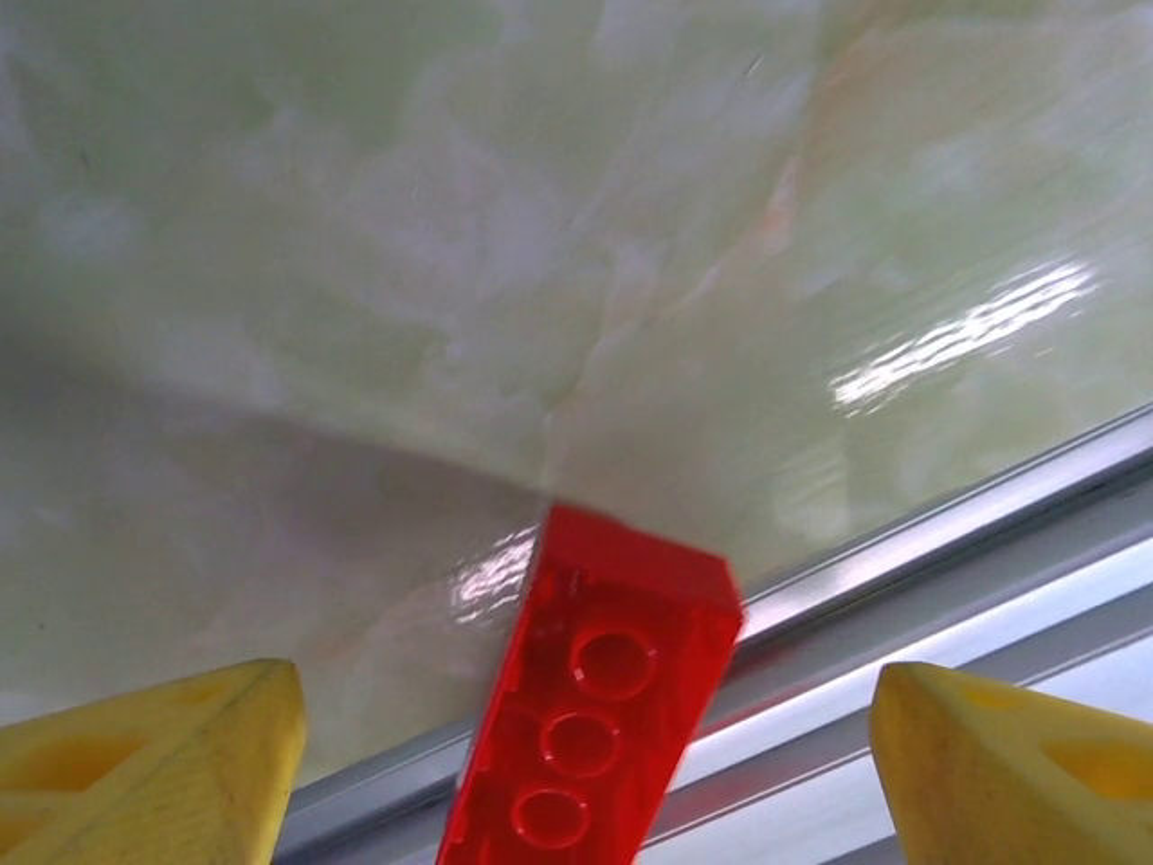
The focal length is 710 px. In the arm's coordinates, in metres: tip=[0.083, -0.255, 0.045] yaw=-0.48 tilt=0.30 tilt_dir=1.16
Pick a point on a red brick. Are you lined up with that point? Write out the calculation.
Red brick: at (611, 658)
Where the gripper would land: (586, 610)
Error right in the image ≈ 0.003 m
Error up in the image ≈ -0.008 m
Image right, in the arm's axes = (cos(yaw), sin(yaw)) = (cos(-0.48), sin(-0.48)) = (0.887, -0.462)
Image up, in the arm's axes = (-sin(yaw), cos(yaw)) = (0.462, 0.887)
Move = error right × image right + error up × image up = 0.003 × (0.887, -0.462) + (-0.008) × (0.462, 0.887) = (-0.001, -0.008) m
Goal = tip + move = (0.083, -0.255) + (-0.001, -0.008) = (0.082, -0.263) m
Distance to move = √((-0.001)² + (-0.008)²) = 0.008 m
Lined up (within 0.02 m)? 0.008 < 0.02, so yes
